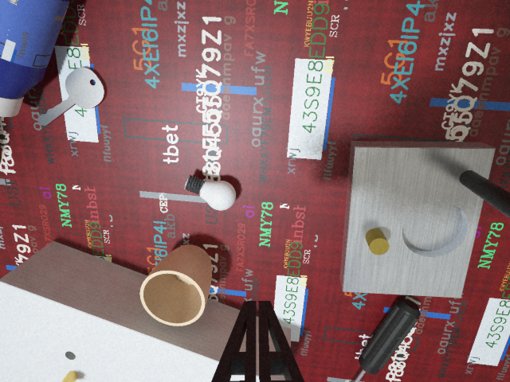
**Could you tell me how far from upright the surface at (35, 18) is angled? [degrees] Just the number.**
33

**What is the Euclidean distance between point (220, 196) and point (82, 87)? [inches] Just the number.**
4.7

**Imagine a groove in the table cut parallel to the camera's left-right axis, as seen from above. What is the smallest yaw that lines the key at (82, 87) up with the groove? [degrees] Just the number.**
32

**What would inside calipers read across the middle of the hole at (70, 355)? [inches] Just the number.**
0.3

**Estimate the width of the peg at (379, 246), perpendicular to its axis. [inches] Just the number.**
0.5

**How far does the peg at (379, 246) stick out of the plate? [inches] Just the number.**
0.6

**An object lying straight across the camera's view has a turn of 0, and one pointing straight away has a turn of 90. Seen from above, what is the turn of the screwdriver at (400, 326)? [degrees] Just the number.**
68

